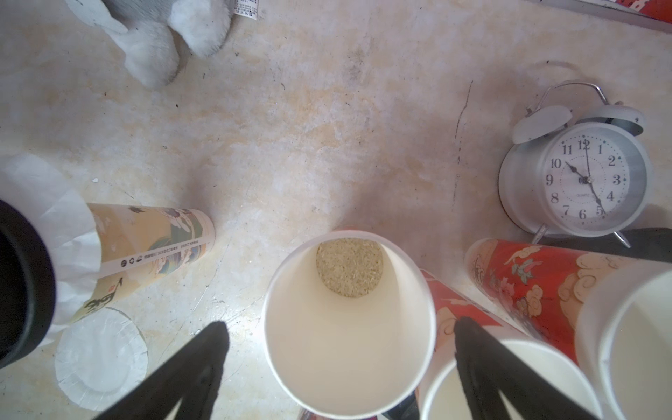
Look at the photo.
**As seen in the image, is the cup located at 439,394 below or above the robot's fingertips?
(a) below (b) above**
(a)

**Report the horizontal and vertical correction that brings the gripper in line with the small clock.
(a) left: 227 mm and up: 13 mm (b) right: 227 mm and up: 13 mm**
(b)

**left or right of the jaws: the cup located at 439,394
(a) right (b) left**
(a)

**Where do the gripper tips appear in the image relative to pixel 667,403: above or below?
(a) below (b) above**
(b)

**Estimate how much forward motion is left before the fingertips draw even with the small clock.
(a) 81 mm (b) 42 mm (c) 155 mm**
(c)

